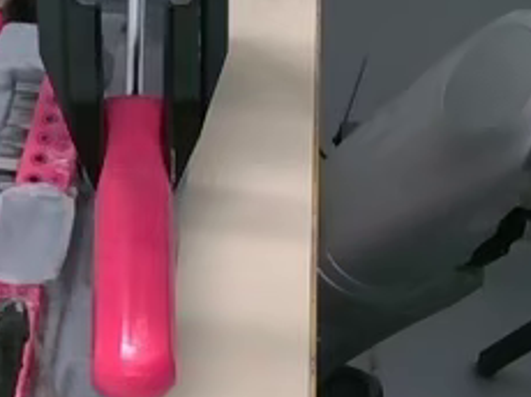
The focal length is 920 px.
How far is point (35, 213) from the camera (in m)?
0.26
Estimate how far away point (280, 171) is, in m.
0.30
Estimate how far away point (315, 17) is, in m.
0.34
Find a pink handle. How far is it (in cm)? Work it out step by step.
Location: (135, 197)
Edges: (95, 251), (171, 251)
Span in the image = 171 - 95 = 76 px
Real span ~ 1.8 cm
Depth = focal length * real span / span in the image = 920 * 1.8 / 76 = 21.8 cm
